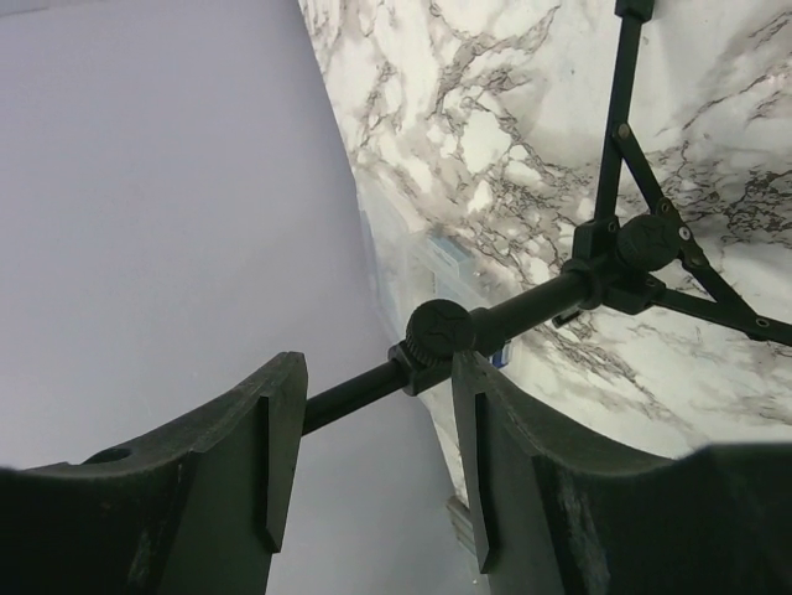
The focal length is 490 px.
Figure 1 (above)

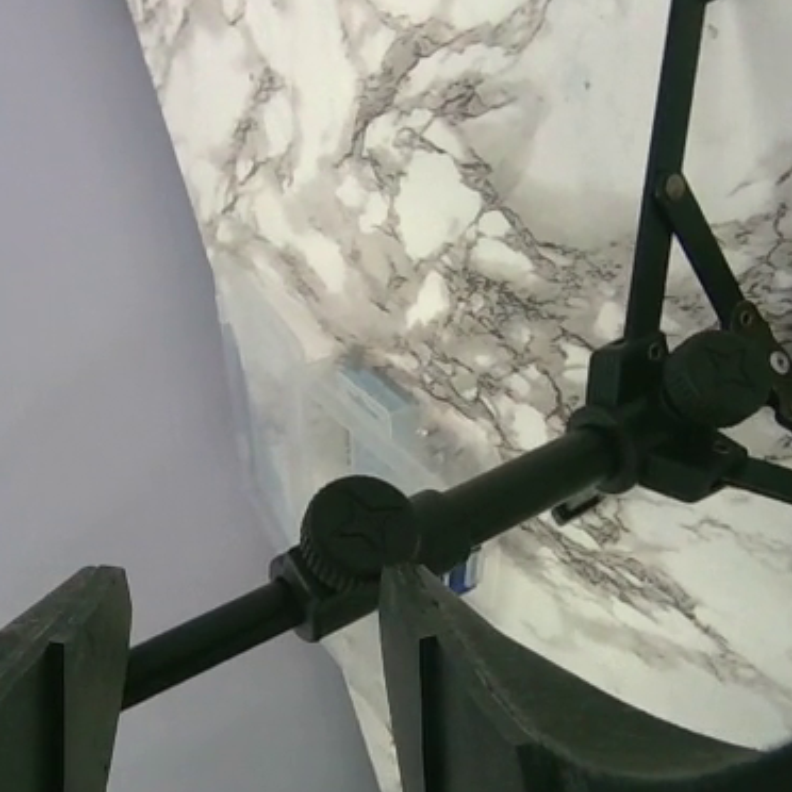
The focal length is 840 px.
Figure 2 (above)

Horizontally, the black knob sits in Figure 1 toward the right.
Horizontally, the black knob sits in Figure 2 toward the right.
